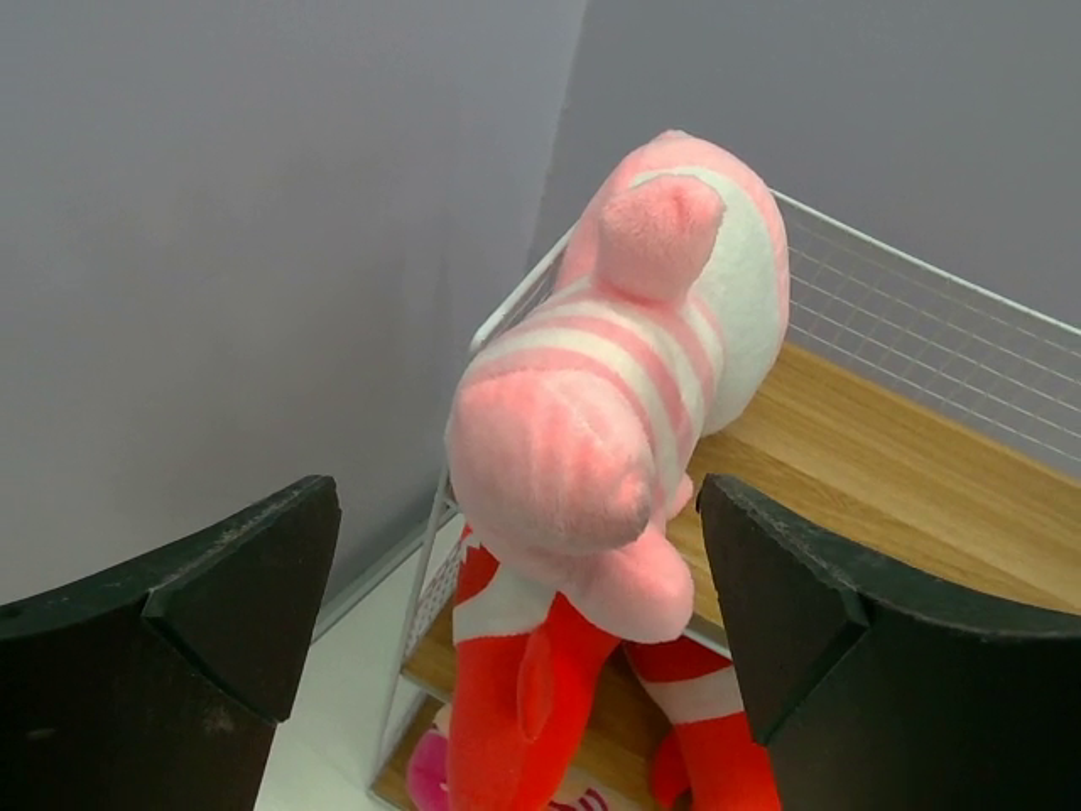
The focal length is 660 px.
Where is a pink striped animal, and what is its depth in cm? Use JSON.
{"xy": [583, 409], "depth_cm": 15.1}
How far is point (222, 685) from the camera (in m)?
0.10
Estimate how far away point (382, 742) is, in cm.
52.1
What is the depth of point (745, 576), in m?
0.12
